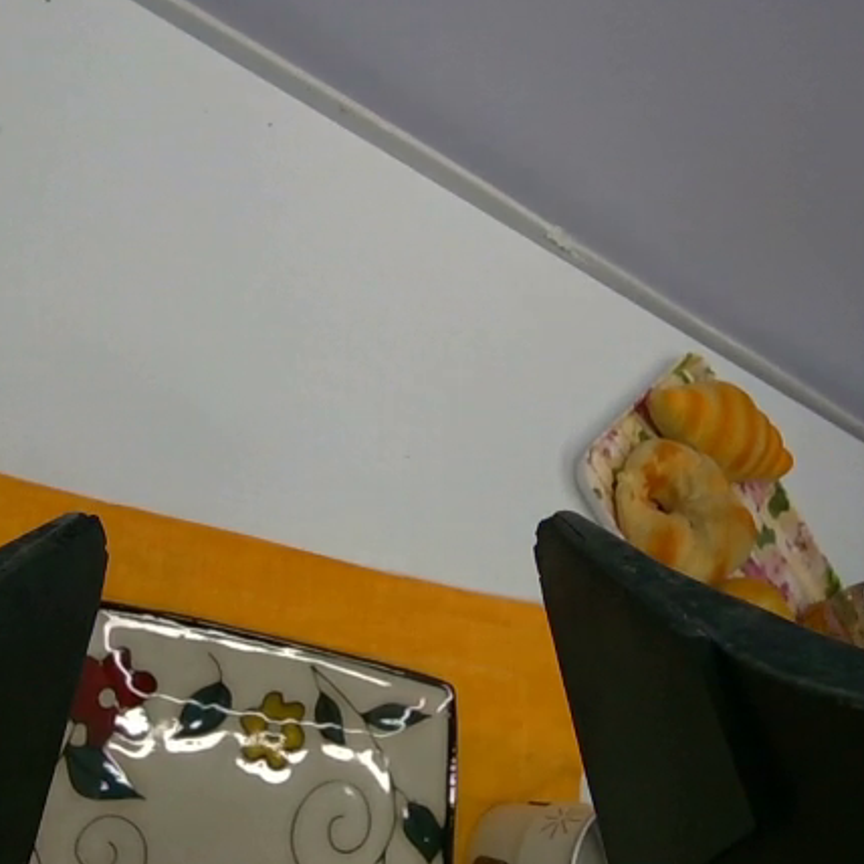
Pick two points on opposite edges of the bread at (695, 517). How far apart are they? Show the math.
Real size ≈ 10.4 cm
Opposite edges: (621, 472), (749, 549)
Size in pixels = √((749 - 621)² + (549 - 472)²) = 149 px
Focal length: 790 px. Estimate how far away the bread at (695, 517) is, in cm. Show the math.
Depth = focal length · real size / size in pixels = 790 · 10.4 / 149 = 55.1 cm
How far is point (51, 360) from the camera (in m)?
0.378
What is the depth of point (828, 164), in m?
0.554
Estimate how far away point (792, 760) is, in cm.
6.3
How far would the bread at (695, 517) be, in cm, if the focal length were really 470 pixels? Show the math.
Depth = focal length · real size / size in pixels = 470 · 10.4 / 149 = 32.8 cm
